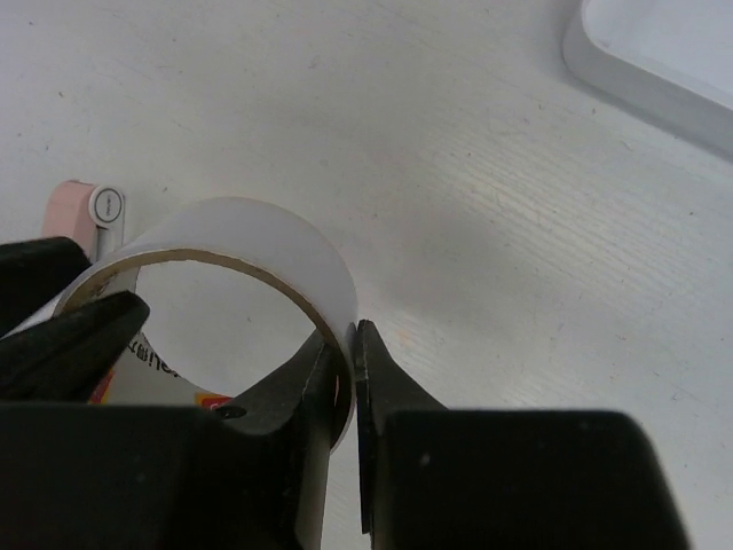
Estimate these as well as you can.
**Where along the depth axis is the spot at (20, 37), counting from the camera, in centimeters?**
28.4 cm.

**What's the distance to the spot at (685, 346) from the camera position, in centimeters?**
22.1 cm.

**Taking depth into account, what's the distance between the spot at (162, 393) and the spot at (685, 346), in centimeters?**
24.0 cm.

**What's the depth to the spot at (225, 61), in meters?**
0.255 m.

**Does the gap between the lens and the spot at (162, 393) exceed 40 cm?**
No.

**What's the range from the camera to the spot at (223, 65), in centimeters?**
25.6 cm.

